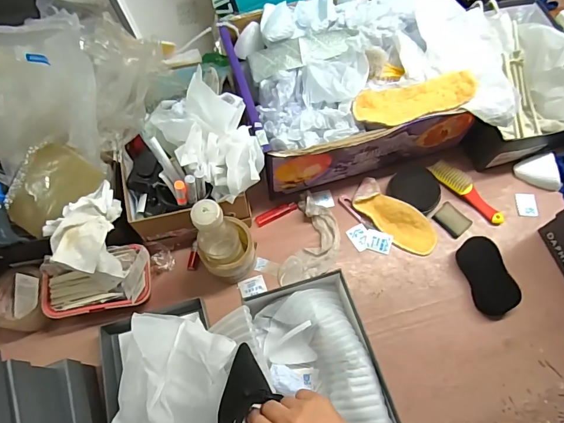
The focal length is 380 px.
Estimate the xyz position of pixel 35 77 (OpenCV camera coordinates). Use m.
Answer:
(-0.338, -0.181, 0.545)

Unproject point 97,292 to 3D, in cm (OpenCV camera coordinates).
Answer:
(-28.7, 12.7, 59.0)

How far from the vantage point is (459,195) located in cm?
70.9

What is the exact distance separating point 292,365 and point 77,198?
1.356 feet

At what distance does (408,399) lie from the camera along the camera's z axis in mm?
575

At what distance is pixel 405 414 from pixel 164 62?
70.6 centimetres

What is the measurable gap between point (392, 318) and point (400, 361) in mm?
69

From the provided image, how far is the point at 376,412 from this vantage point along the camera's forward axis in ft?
1.618

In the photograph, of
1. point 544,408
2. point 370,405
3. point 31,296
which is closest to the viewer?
point 370,405

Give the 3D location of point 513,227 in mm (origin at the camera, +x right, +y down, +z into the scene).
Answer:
(426, 31, 704)

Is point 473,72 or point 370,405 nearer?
point 370,405

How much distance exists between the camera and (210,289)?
0.651 m

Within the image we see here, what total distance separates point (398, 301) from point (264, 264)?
0.780 ft

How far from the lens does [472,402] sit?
1.866 ft

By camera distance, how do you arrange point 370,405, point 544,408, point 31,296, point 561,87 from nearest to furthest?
point 370,405 < point 544,408 < point 31,296 < point 561,87

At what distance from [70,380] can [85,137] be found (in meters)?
0.346

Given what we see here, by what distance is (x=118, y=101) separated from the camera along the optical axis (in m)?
0.600

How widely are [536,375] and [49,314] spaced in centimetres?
76.8

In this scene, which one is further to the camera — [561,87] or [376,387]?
[561,87]

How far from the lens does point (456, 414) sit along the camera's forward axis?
56.1 cm

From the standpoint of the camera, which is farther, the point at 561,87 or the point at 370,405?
the point at 561,87

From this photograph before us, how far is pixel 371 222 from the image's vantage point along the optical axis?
69.8 centimetres

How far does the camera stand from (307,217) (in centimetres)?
70.5
